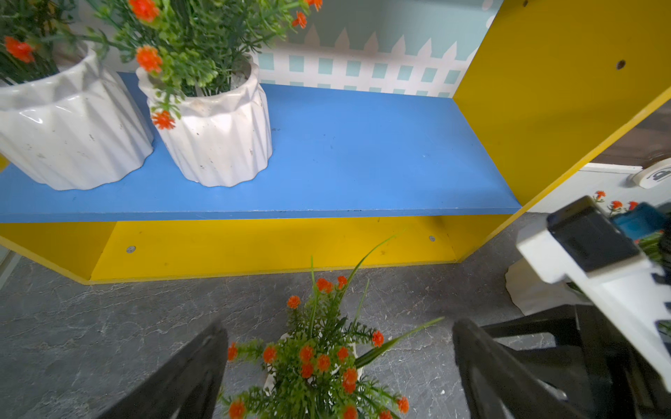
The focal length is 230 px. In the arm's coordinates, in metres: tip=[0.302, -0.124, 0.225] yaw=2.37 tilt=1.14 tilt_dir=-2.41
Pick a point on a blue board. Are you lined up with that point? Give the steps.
Blue board: pixel (374, 154)
Where the gripper would land, going straight down: (323, 357)
Offset right in the picture: about 0.051 m
Offset up in the picture: about 0.190 m
Picture right, in the arm's axes = (cos(yaw), sin(yaw)) = (cos(2.37), sin(2.37)) = (-0.717, 0.697)
Picture up, in the arm's axes = (-sin(yaw), cos(yaw)) = (-0.697, -0.717)
Move = offset right * picture right + offset up * picture up = 0.051 * (-0.717, 0.697) + 0.190 * (-0.697, -0.717) = (-0.169, -0.101) m
New position = tip + move = (0.302, -0.124) + (-0.169, -0.101) = (0.133, -0.225) m
Distance to move = sqrt((-0.169)^2 + (-0.101)^2) = 0.197 m
Lined up (within 0.02 m)? 0.197 >= 0.02, so no
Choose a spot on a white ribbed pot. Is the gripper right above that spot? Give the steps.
White ribbed pot: pixel (217, 143)
Where the gripper would land, going straight down: (323, 357)
Offset right in the picture: about -0.090 m
Offset up in the picture: about 0.126 m
Picture right, in the arm's axes = (cos(yaw), sin(yaw)) = (cos(2.37), sin(2.37)) = (-0.717, 0.697)
Picture up, in the arm's axes = (-sin(yaw), cos(yaw)) = (-0.697, -0.717)
Move = offset right * picture right + offset up * picture up = -0.090 * (-0.717, 0.697) + 0.126 * (-0.697, -0.717) = (-0.023, -0.153) m
New position = tip + move = (0.302, -0.124) + (-0.023, -0.153) = (0.279, -0.277) m
Distance to move = sqrt((-0.023)^2 + (-0.153)^2) = 0.155 m
Lined up (within 0.02 m)? 0.155 >= 0.02, so no
